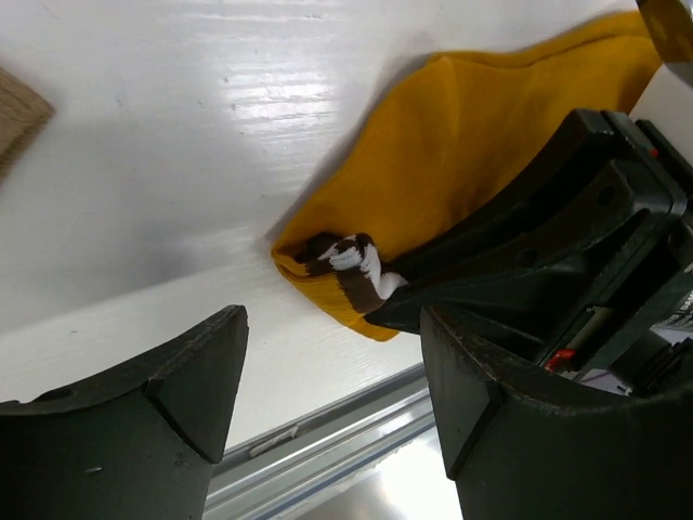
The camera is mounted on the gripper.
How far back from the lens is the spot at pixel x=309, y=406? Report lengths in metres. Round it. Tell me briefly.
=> From where the picture was taken, the spot at pixel x=309, y=406 is about 0.26m away.
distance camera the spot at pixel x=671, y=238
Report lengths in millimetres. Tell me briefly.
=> The distance between the lens and the spot at pixel x=671, y=238 is 140mm.
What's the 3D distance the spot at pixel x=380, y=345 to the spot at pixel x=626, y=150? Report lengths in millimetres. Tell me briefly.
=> The distance from the spot at pixel x=380, y=345 to the spot at pixel x=626, y=150 is 166mm.
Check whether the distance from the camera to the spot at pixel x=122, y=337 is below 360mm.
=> Yes.
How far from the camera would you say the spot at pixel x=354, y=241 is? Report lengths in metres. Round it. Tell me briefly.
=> Seen from the camera, the spot at pixel x=354, y=241 lies at a depth of 0.18m.
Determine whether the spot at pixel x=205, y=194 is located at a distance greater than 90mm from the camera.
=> Yes.
